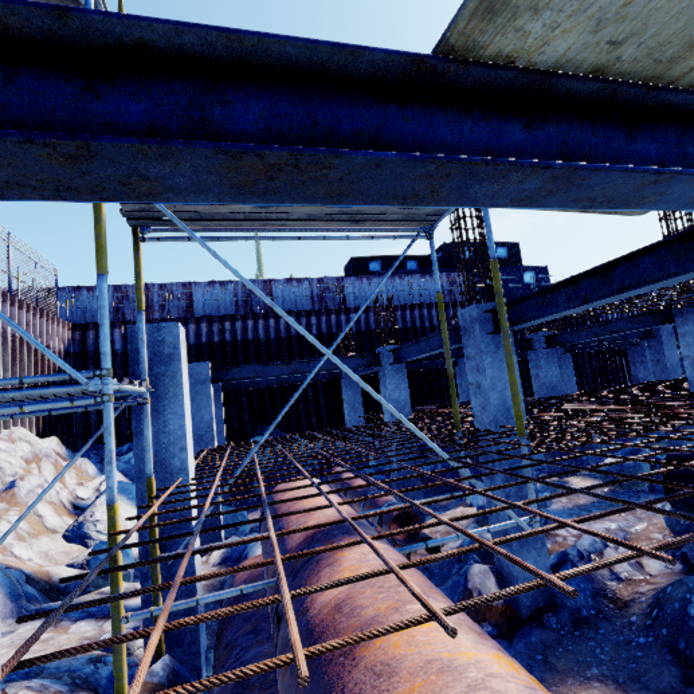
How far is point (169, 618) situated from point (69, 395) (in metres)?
2.87

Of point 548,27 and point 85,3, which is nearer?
point 548,27

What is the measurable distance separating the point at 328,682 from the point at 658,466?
1170cm

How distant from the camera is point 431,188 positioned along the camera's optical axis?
1.52m

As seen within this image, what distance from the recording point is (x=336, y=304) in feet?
79.4

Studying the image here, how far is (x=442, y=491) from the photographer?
14.7 m

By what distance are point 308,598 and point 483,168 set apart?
292 centimetres

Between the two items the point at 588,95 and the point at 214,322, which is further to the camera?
the point at 214,322

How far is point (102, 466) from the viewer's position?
16.2 m

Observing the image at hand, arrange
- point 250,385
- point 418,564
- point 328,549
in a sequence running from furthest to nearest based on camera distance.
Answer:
1. point 250,385
2. point 328,549
3. point 418,564

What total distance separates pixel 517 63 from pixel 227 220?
15.2 ft

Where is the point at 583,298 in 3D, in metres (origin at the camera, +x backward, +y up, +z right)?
(-4.93, 0.58, 2.84)

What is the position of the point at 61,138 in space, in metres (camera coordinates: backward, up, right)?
(-1.10, 0.51, -0.70)

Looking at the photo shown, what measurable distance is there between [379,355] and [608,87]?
10.4 metres

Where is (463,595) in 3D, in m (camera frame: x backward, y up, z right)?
(-6.97, -4.05, 1.93)

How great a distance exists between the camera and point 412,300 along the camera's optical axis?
2524cm

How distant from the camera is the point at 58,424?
1685 cm

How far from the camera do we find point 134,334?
565 centimetres

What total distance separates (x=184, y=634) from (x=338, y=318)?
672 inches

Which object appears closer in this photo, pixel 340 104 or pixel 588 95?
pixel 340 104

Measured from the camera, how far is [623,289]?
4.38 meters

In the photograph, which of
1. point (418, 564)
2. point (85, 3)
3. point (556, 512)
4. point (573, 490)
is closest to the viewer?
point (418, 564)

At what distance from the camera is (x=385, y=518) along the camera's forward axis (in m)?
8.68
